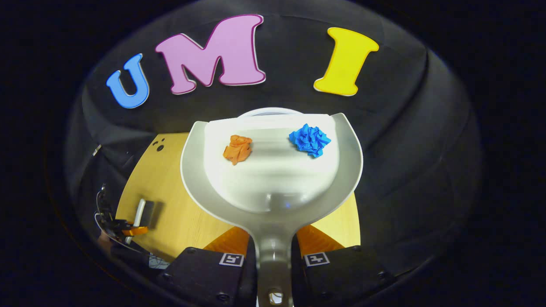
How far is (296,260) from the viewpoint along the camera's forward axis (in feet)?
0.216

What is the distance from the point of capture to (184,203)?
394 millimetres

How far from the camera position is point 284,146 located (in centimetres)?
17.3

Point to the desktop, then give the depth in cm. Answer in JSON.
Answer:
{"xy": [166, 202], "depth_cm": 38.6}

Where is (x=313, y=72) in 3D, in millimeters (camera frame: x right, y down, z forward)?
(99, -229, 281)

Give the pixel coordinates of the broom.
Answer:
(140,211)

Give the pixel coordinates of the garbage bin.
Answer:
(271,111)

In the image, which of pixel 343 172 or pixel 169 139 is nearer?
pixel 343 172

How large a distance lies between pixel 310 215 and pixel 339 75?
1.172 feet

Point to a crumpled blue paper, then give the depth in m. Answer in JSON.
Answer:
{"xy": [310, 139], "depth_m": 0.166}

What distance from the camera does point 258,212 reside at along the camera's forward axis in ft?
0.464

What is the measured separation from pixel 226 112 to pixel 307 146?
1.245 ft

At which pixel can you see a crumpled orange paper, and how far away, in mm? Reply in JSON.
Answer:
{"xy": [238, 148], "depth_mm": 171}

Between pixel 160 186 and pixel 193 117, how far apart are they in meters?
0.355

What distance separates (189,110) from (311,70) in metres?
0.440

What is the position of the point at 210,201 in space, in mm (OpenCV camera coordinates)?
(-66, 56, 128)

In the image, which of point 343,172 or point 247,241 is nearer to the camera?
point 247,241

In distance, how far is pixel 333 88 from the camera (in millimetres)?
316

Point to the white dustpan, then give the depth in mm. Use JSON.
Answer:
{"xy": [271, 172], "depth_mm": 163}

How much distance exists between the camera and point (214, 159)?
0.565 ft

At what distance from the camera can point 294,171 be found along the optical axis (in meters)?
0.161

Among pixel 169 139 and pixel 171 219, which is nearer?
pixel 171 219

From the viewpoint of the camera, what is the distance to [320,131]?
167 millimetres
